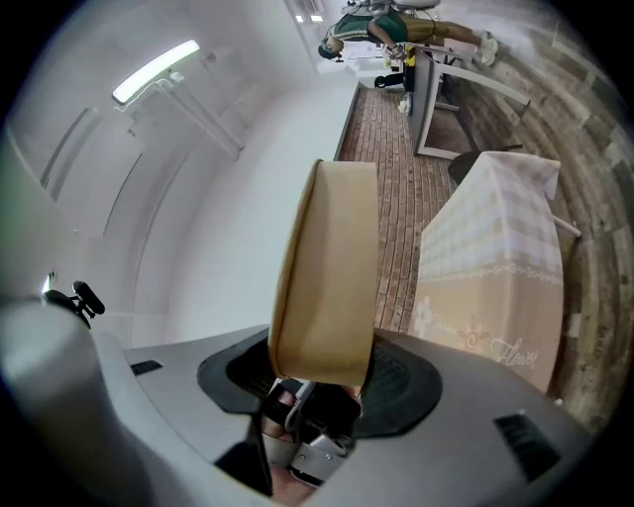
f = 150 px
- Need the closer of the spot at (x=302, y=260) and the spot at (x=399, y=191) to the camera.
- Comparing the spot at (x=302, y=260) with the spot at (x=399, y=191), the nearer to the camera is the spot at (x=302, y=260).
- what is distance of the spot at (x=312, y=187) to the camera
- Along the camera's viewing axis, the spot at (x=312, y=187) is 10.0 cm out.
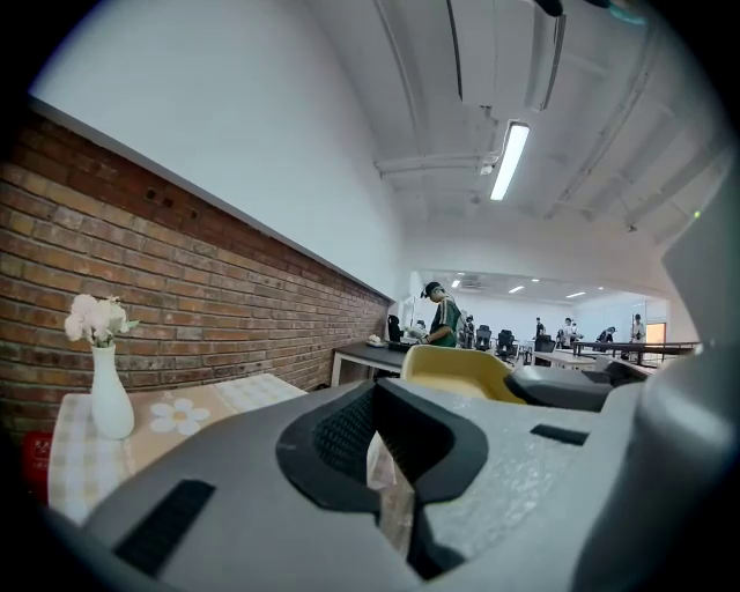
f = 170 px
- Need the closer of the spot at (x=370, y=171) and the spot at (x=468, y=371) to the camera.
- Comparing the spot at (x=370, y=171) with the spot at (x=468, y=371), the nearer to the camera is the spot at (x=468, y=371).
- what is distance of the spot at (x=249, y=195) to the camera
- Along the camera's viewing axis, the spot at (x=249, y=195) is 59.6 cm out.
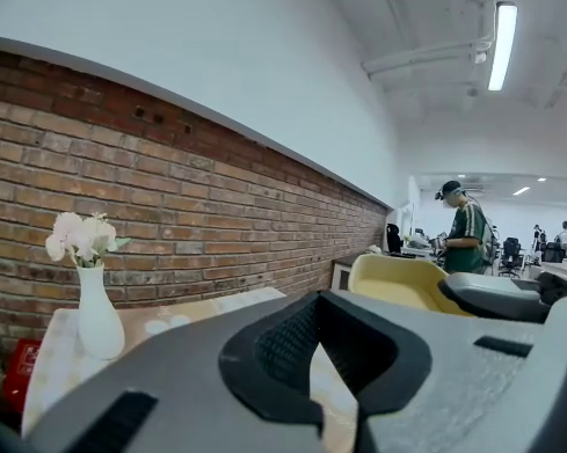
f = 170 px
- Need the closer of the spot at (x=242, y=152) and the spot at (x=341, y=75) to the camera.
- Comparing the spot at (x=242, y=152) with the spot at (x=341, y=75), the nearer to the camera is the spot at (x=242, y=152).
- what is distance of the spot at (x=446, y=155) to the camera
- Along the camera's viewing axis, the spot at (x=446, y=155) is 196.1 cm out.
